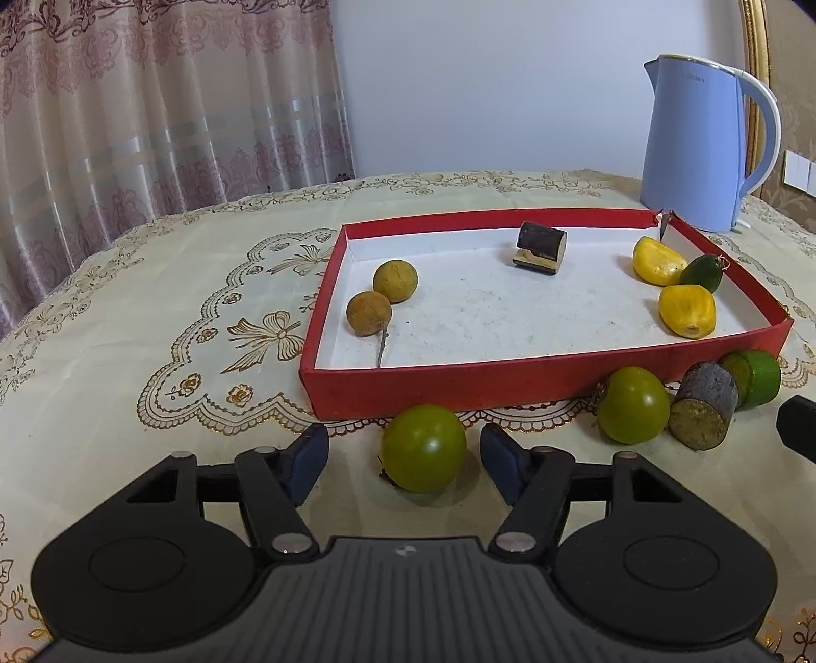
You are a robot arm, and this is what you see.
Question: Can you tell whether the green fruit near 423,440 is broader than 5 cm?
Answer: No

